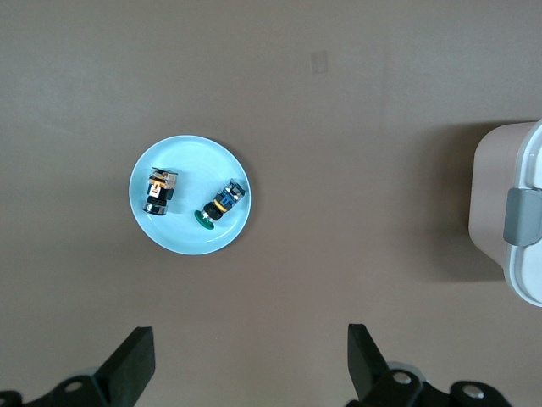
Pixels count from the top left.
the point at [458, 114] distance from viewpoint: 48 centimetres
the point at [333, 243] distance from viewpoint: 53 centimetres
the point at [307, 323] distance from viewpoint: 57 centimetres
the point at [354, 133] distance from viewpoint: 49 centimetres
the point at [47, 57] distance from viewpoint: 47 centimetres
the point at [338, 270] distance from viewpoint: 54 centimetres
